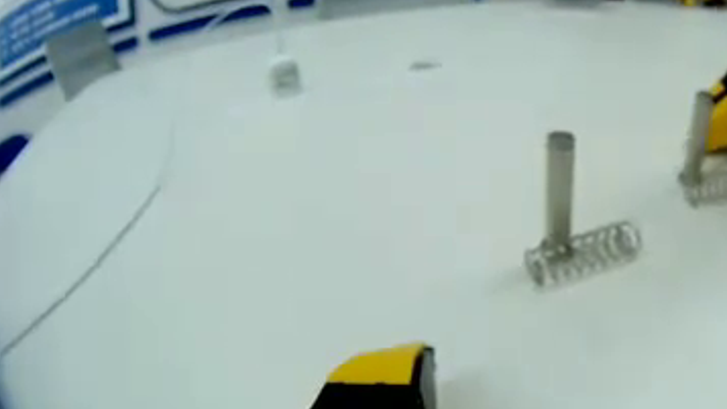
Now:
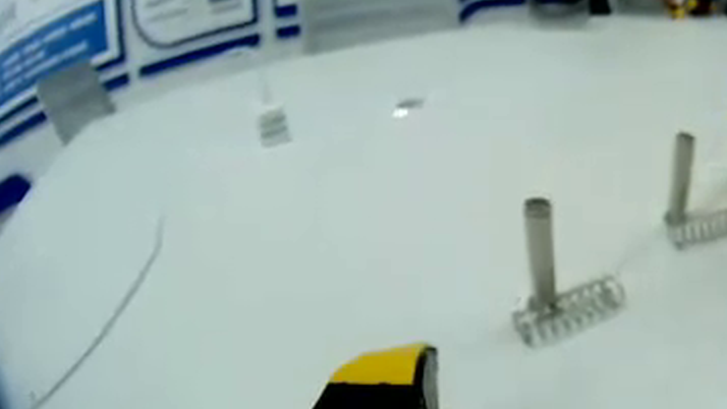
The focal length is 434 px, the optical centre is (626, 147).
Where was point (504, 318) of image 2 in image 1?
[514, 261]
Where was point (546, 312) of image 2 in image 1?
[560, 251]
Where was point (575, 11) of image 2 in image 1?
out of view
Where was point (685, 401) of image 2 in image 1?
[700, 349]
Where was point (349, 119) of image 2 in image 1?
[362, 76]
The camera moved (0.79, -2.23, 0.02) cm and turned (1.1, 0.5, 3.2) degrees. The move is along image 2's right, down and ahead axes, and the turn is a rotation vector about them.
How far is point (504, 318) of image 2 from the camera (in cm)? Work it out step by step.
In image 1: (514, 261)
Lens distortion: too large to triangulate
Depth by eye ≈ 18.5 cm
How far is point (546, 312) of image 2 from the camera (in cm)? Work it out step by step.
In image 1: (560, 251)
Lens distortion: too large to triangulate
Depth by eye ≈ 18.8 cm
